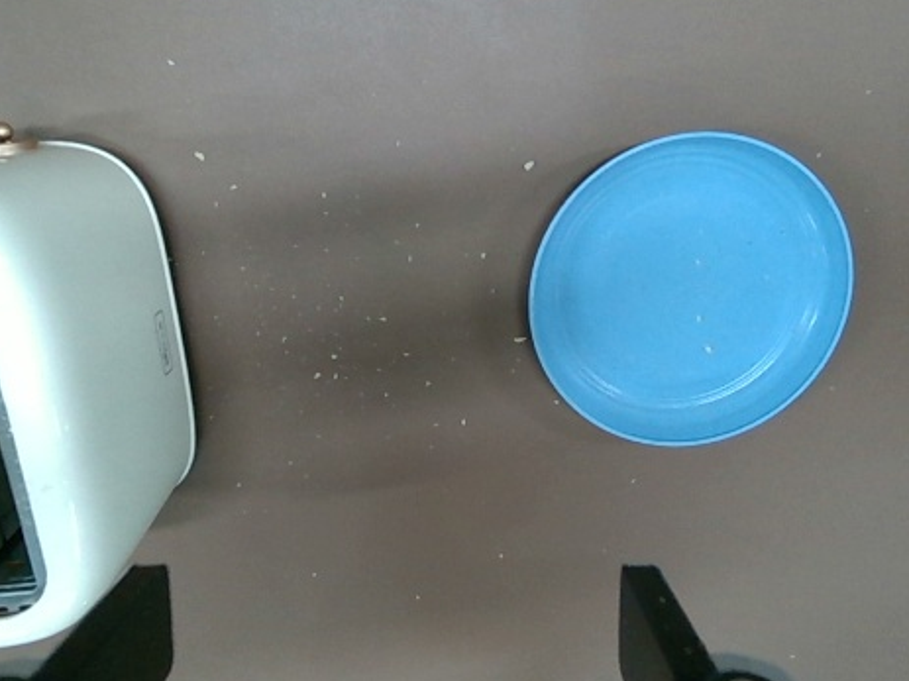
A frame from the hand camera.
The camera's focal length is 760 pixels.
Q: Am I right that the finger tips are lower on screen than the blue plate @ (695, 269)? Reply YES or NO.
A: YES
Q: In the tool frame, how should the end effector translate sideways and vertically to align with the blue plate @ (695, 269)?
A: 16.6 cm right; 4.9 cm up
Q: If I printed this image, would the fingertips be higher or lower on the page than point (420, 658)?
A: higher
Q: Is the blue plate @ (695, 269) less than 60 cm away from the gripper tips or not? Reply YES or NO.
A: YES
